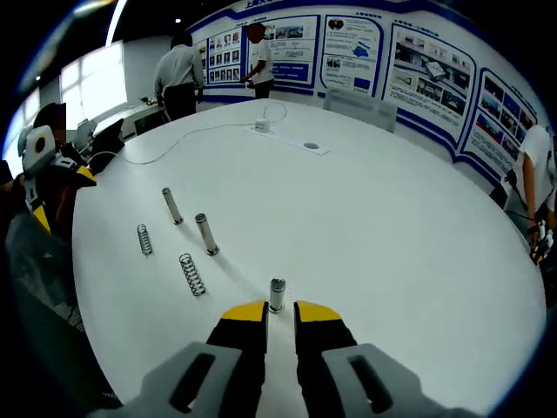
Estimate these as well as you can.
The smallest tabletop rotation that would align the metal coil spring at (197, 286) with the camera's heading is 37 degrees.
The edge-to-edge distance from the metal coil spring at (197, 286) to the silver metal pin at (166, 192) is 2.3 inches.
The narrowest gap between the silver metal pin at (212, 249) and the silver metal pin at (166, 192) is 2.8 inches.
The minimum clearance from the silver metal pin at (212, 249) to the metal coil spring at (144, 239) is 3.1 inches.
